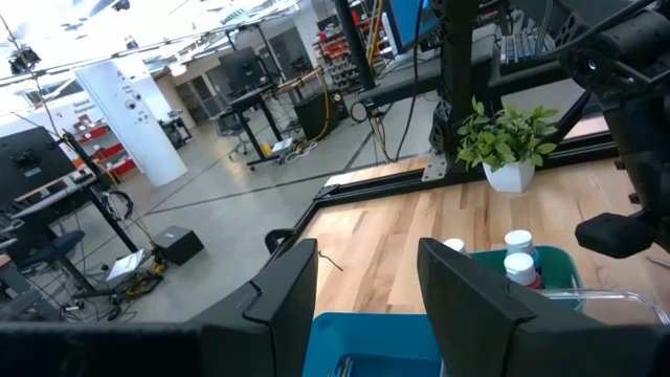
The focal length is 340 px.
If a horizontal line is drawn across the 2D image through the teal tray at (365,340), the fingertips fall above it.
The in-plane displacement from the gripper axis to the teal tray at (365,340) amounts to 2 cm to the right and 27 cm down.
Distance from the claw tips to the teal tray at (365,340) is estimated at 36 cm.
